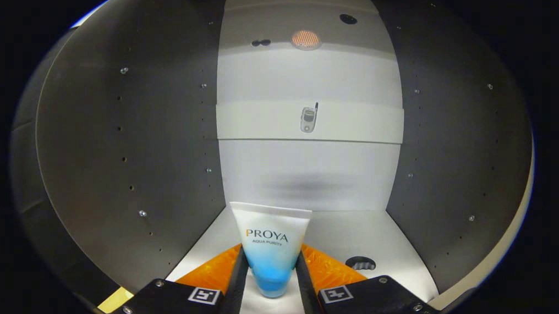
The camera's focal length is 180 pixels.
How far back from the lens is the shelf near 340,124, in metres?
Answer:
0.291 m.
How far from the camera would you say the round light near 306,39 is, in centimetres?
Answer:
26.6 cm.
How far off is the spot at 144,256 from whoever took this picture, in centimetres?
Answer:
11.9 cm.
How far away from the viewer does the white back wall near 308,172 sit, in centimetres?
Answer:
31.8 cm.
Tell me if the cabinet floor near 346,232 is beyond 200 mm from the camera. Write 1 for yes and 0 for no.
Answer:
1
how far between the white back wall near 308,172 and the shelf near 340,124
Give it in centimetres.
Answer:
11.3 cm.
